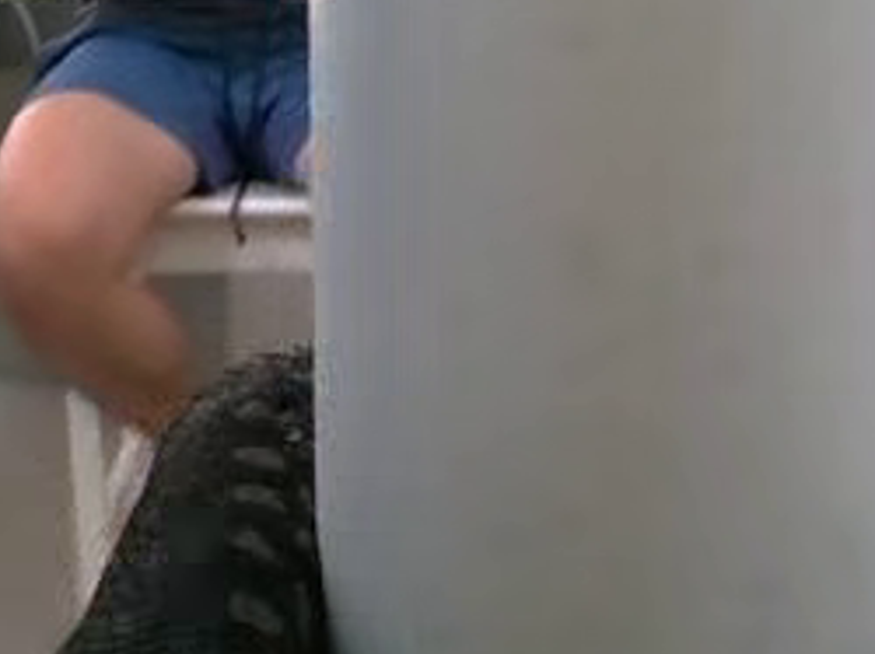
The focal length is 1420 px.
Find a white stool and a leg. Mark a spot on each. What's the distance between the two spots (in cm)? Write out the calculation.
White stool: pixel (218, 236), depth ≈ 104.2 cm
Leg: pixel (110, 145), depth ≈ 100.3 cm
Offset across the image ≈ 9.4 cm
Depth offset = 104.2 - 100.3 = 3.9 cm
Total distance = √(offset across the image² + depth offset²) = √(9.4² + 3.9²) = 10.2 cm
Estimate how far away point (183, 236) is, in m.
1.042
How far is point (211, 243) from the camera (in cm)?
104.3
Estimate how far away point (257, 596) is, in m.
0.067
